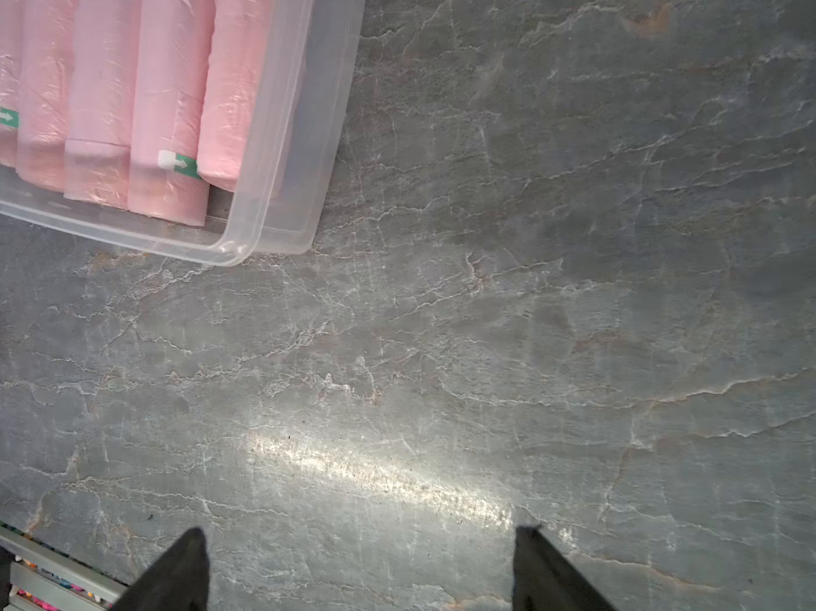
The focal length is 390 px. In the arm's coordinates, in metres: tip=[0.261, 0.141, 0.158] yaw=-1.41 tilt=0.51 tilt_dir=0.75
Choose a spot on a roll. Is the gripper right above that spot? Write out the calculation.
Roll: pixel (169, 194)
Going straight down, the gripper lands at: (429, 411)
Error right in the picture ~ -0.148 m
Error up in the picture ~ 0.120 m
Picture right, in the arm's axes = (cos(yaw), sin(yaw)) = (cos(-1.41), sin(-1.41)) = (0.160, -0.987)
Picture up, in the arm's axes = (-sin(yaw), cos(yaw)) = (0.987, 0.160)
Move = error right * picture right + error up * picture up = -0.148 * (0.160, -0.987) + 0.120 * (0.987, 0.160) = (0.095, 0.165) m
Target = tip + move = (0.261, 0.141) + (0.095, 0.165) = (0.356, 0.306) m
Distance to move = sqrt(0.095**2 + 0.165**2) = 0.190 m
Lined up (within 0.02 m)? 0.190 >= 0.02, so no
